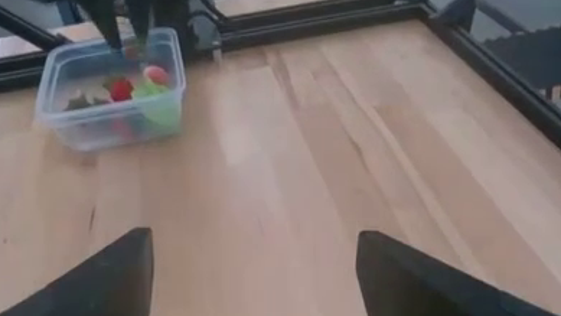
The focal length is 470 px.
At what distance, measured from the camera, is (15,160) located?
53.3cm

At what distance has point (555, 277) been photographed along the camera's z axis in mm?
406

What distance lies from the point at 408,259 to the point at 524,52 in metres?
2.52

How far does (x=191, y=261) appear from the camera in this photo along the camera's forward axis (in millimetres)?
420

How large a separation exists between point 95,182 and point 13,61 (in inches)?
12.29

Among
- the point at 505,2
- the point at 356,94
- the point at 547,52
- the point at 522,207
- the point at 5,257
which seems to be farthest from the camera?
the point at 505,2

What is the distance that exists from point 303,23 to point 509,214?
41.2 cm

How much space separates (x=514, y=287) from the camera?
0.40 m

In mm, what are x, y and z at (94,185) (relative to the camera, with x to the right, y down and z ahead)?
(-207, 30, 499)

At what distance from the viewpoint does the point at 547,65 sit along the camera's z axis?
7.303 feet

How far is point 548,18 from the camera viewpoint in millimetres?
2569

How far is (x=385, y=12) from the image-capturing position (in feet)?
2.45

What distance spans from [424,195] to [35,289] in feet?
1.24

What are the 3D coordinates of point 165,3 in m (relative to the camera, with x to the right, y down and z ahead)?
(-0.159, -0.211, 0.634)

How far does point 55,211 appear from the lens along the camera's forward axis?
469 mm

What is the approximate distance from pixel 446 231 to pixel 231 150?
237mm

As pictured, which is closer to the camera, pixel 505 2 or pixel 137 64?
pixel 137 64

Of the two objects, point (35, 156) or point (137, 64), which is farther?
point (137, 64)

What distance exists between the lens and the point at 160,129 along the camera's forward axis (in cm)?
54.2

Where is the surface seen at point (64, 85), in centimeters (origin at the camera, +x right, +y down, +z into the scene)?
(-28.5, -9.6, 58.9)

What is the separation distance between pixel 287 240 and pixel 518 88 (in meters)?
0.34

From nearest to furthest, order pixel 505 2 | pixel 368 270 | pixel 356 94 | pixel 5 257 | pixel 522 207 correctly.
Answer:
1. pixel 368 270
2. pixel 5 257
3. pixel 522 207
4. pixel 356 94
5. pixel 505 2

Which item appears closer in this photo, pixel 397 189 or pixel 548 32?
pixel 397 189
